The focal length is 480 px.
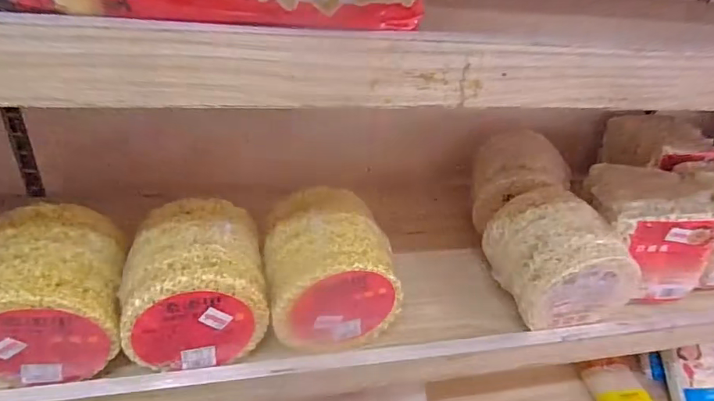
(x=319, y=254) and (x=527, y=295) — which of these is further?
(x=527, y=295)

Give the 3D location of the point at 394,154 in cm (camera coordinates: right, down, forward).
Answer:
(5.9, -7.2, 74.1)

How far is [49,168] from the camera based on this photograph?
599 mm

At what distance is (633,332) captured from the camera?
50.5cm

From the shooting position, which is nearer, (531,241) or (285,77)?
(285,77)

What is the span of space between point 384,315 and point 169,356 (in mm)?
186

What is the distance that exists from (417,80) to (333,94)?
5.1 centimetres

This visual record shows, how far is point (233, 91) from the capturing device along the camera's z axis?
0.272 metres

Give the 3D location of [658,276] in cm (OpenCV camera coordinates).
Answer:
(32.7, 8.2, 51.8)

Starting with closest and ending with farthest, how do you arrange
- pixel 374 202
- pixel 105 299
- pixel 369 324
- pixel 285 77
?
1. pixel 285 77
2. pixel 105 299
3. pixel 369 324
4. pixel 374 202

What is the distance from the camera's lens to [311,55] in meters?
0.271

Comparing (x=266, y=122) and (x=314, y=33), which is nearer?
(x=314, y=33)

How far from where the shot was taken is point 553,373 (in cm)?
78.7

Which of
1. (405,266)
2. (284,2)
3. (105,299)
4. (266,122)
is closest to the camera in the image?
(284,2)

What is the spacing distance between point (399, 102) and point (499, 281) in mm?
291

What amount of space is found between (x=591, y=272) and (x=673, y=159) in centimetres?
27.5

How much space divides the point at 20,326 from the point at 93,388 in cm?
12.0

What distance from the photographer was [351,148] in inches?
28.16

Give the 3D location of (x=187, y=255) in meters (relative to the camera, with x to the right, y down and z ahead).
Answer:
(-0.133, 0.043, 0.377)

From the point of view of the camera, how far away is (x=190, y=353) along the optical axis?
0.402 meters

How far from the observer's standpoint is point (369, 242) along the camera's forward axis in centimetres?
42.8

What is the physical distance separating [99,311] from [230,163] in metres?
0.300

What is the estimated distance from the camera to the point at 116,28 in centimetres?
24.2
